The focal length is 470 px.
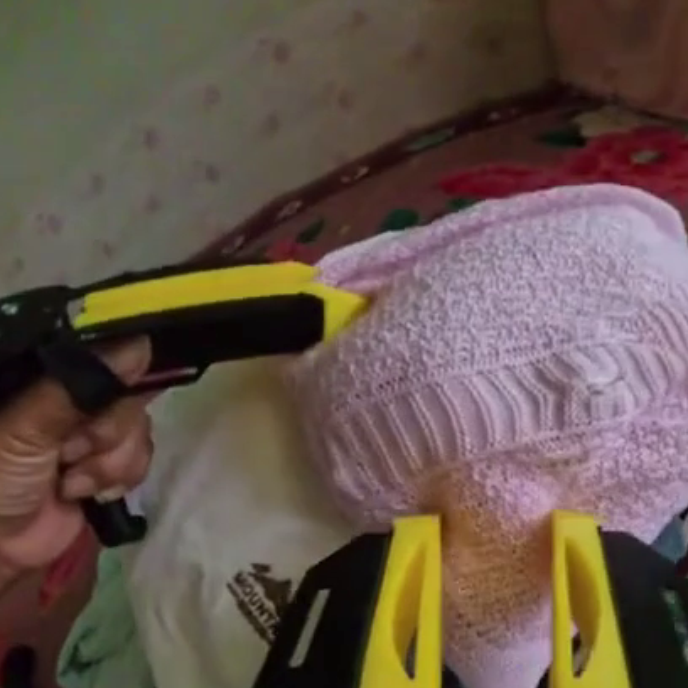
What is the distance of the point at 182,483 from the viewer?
9.53 inches

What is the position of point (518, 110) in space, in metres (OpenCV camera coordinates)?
(0.520, -0.835, 1.525)

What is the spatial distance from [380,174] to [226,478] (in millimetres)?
1538

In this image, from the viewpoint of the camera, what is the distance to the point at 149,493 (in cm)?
25.5

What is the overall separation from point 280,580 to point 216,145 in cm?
202.9

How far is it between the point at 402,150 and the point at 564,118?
630 mm

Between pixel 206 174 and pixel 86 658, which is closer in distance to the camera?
pixel 86 658

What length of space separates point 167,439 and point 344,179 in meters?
1.713

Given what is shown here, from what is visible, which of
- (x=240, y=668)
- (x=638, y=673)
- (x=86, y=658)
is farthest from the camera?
(x=86, y=658)

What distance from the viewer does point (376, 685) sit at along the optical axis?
62 mm

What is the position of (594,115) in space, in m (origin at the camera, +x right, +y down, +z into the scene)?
(0.625, -0.695, 1.190)

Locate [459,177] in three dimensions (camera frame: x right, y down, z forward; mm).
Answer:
(269, -440, 1217)

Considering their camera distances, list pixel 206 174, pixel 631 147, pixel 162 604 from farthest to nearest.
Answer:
pixel 206 174
pixel 631 147
pixel 162 604

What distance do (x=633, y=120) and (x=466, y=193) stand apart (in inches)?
19.49

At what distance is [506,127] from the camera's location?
1411mm

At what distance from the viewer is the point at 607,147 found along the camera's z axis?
984mm

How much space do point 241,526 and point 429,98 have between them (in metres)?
1.932

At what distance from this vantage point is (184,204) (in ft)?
6.743

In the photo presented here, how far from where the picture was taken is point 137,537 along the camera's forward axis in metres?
0.233

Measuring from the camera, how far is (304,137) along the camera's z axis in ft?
6.238

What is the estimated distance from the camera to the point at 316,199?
1817 mm

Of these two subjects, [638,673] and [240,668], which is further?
[240,668]

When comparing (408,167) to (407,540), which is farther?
(408,167)
